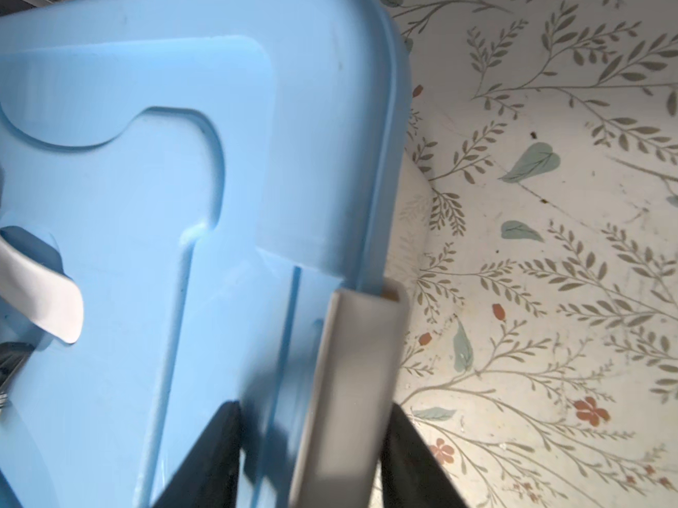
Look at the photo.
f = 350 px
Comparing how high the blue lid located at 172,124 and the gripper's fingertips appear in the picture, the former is higher.
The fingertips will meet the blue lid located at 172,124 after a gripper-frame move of 1.6 in to the left, 2.5 in up and 1.9 in forward.
